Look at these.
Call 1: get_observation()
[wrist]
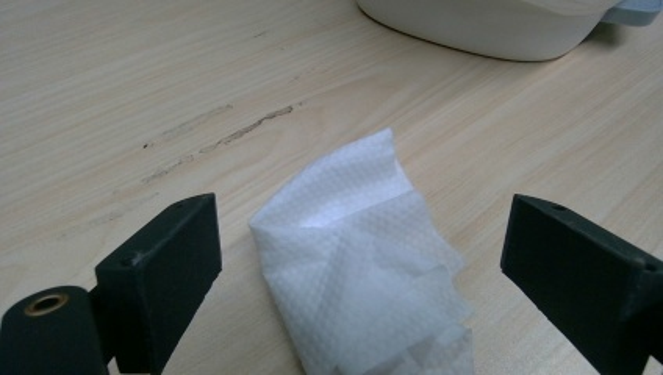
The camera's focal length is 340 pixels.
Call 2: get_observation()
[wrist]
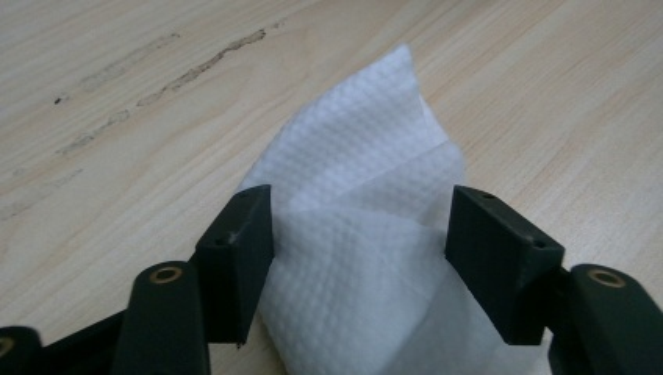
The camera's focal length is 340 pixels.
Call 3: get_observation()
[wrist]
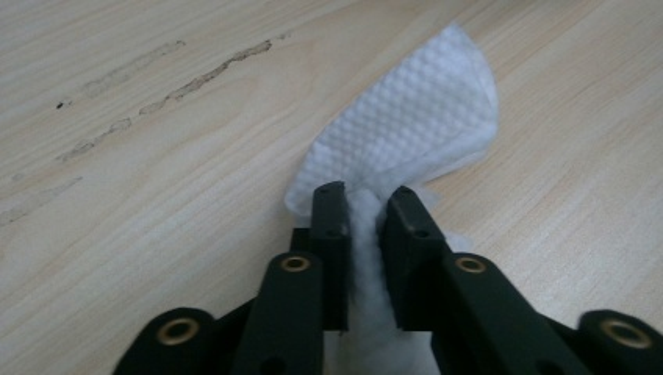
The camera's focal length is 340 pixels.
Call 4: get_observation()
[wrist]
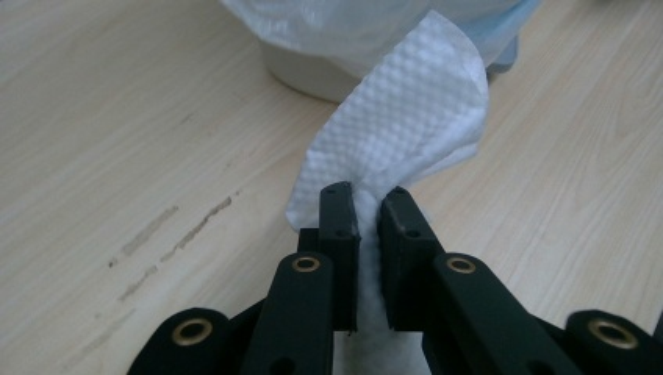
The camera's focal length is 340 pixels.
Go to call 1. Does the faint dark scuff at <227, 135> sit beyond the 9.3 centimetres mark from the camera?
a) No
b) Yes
b)
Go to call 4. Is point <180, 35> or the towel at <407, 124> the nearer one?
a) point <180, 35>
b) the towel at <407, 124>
b)
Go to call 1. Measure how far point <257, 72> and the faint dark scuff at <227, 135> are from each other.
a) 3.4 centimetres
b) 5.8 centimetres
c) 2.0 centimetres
b)
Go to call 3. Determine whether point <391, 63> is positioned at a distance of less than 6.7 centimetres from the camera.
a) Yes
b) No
b)
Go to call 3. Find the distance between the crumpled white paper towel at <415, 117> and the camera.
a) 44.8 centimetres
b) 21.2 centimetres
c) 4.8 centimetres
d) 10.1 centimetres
d)
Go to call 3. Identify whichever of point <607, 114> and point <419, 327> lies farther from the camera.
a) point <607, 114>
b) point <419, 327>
a)
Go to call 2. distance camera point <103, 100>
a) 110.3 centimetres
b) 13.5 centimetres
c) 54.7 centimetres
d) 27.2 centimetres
b)
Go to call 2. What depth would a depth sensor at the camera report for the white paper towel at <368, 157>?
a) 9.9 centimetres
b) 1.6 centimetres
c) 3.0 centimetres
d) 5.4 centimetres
a)
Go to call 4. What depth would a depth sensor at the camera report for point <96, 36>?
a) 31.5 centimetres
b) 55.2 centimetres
a)
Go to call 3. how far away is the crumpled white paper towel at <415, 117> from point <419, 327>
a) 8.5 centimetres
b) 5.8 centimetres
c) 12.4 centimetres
b)
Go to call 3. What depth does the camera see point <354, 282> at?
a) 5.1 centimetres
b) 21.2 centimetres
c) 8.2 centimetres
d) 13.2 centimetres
c)
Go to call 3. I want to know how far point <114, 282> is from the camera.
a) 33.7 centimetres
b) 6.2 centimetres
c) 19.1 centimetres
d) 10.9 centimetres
d)
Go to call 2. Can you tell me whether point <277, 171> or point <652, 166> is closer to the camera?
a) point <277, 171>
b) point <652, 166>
a)
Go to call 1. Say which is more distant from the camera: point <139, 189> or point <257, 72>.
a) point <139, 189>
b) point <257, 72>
b)
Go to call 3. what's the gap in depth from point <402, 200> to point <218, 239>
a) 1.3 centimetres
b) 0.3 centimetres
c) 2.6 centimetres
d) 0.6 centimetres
c)
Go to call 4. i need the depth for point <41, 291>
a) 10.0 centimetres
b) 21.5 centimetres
b)
